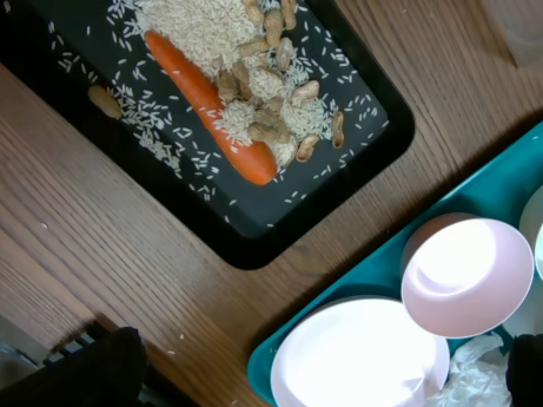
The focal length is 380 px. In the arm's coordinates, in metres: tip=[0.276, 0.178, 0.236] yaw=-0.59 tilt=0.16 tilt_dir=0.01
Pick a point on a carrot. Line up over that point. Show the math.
Carrot: pixel (253, 163)
Spot straight below the gripper: (288, 152)
Error right in the picture ≈ -0.027 m
Error up in the picture ≈ -0.004 m
Picture right, in the arm's axes = (cos(yaw), sin(yaw)) = (cos(-0.59), sin(-0.59)) = (0.831, -0.556)
Picture up, in the arm's axes = (-sin(yaw), cos(yaw)) = (0.556, 0.831)
Move = error right × picture right + error up × picture up = -0.027 × (0.831, -0.556) + (-0.004) × (0.556, 0.831) = (-0.025, 0.012) m
New position = tip + move = (0.276, 0.178) + (-0.025, 0.012) = (0.251, 0.190) m
Distance to move = √((-0.025)² + 0.012²) = 0.028 m
Lined up before the move (within 0.02 m)? 0.028 ≥ 0.02, so no
